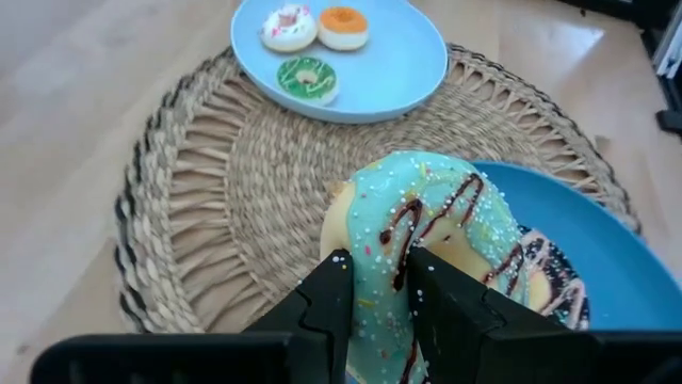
* **which nearer the orange donut at (342, 19) vs the green donut at (306, 76):** the green donut
* **the green donut at (306, 76) aperture needed:** 0.046 m
